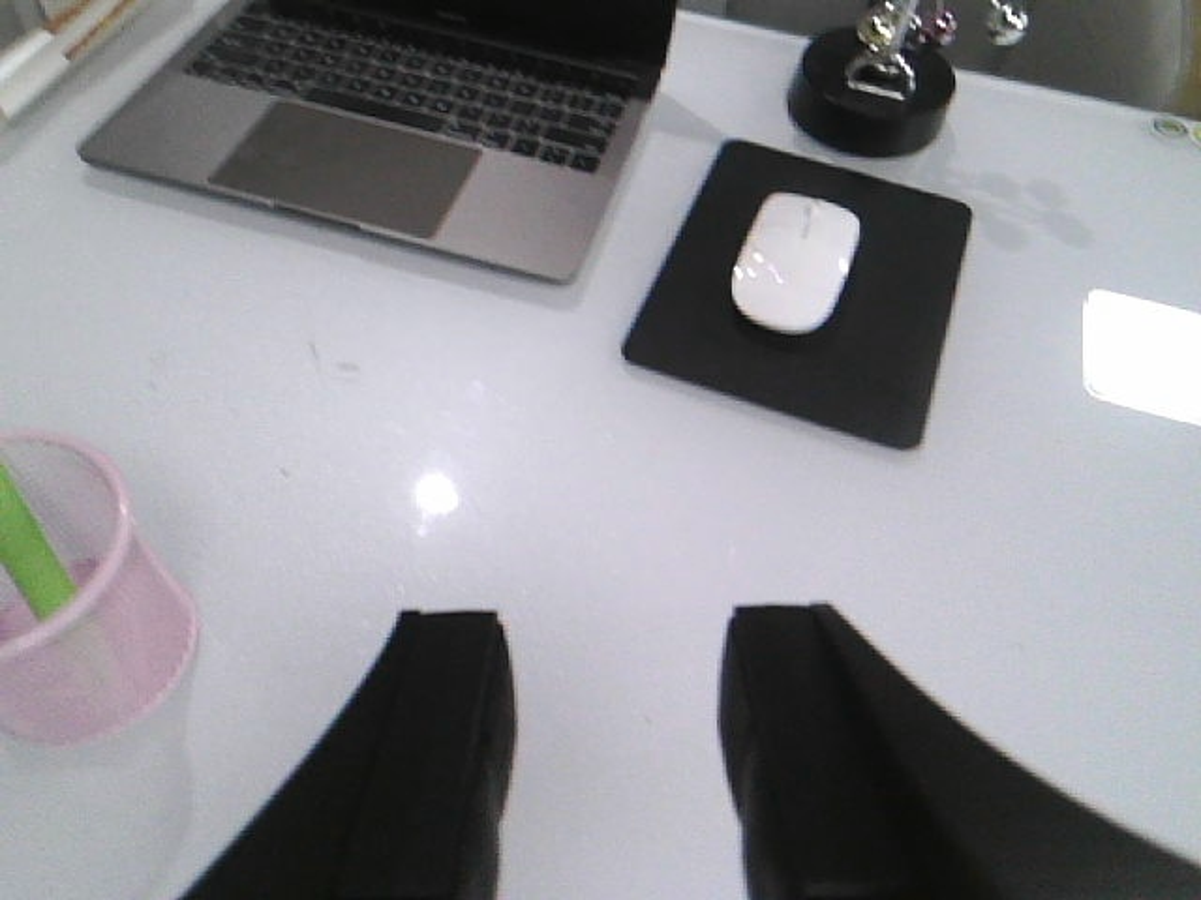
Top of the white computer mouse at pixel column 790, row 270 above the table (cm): 2.6
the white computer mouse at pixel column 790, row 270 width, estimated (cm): 5.9
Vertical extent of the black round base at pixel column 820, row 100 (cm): 3.2
